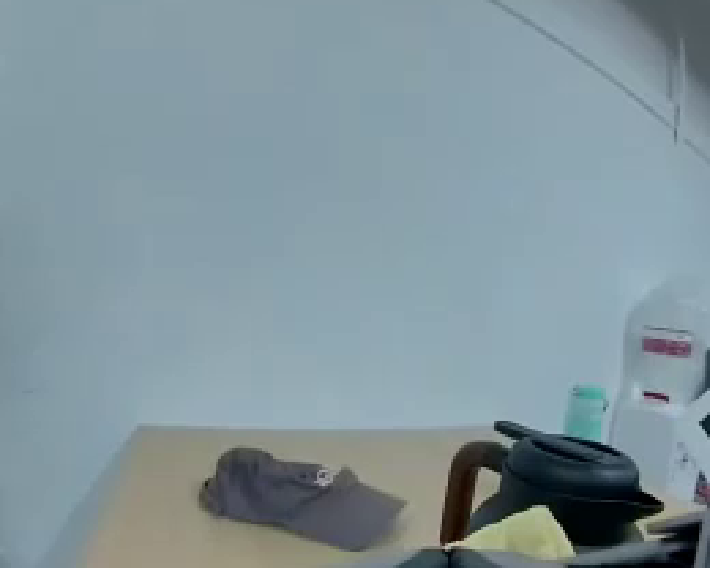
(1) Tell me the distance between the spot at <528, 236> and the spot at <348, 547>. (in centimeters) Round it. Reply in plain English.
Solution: About 111 centimetres.
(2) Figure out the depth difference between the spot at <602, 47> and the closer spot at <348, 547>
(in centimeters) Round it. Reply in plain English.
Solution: Around 98 centimetres, I think.
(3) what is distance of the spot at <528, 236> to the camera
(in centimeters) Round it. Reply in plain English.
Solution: It's 128 centimetres away.
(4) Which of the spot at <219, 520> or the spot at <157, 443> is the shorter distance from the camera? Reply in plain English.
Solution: the spot at <219, 520>
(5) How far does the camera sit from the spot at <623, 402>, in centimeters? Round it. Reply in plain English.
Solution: Depth: 140 centimetres.
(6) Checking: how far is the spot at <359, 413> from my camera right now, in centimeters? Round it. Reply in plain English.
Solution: The camera is 108 centimetres from the spot at <359, 413>.
